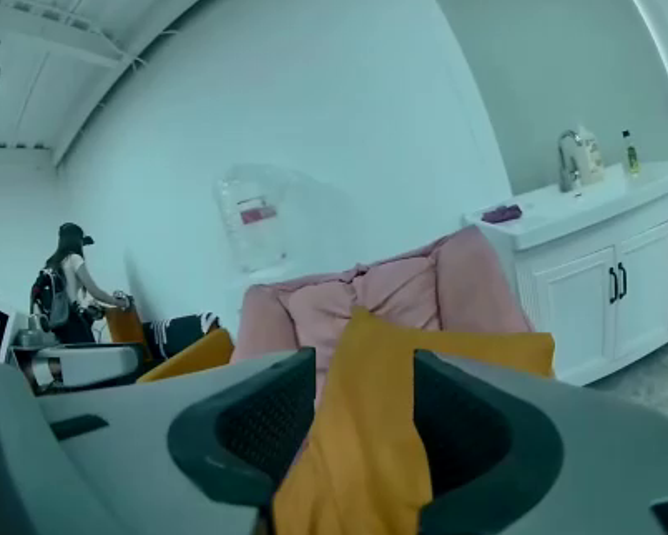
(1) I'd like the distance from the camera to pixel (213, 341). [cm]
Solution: It's roughly 158.5 cm from the lens.
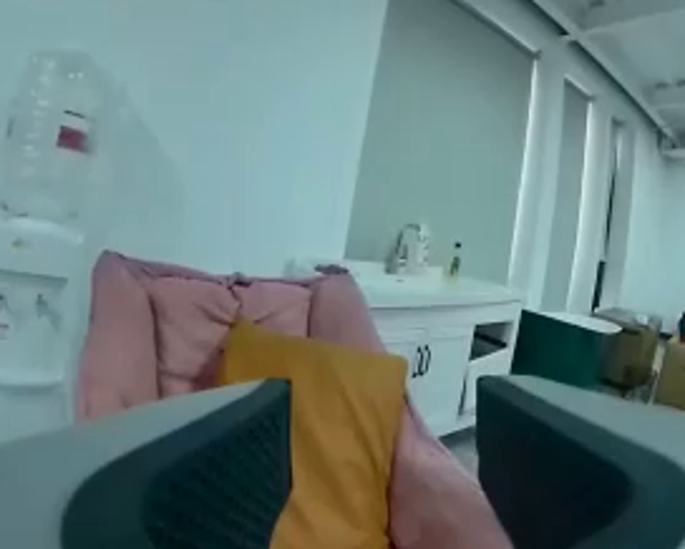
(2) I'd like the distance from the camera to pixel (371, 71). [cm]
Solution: It's roughly 163.5 cm from the lens.
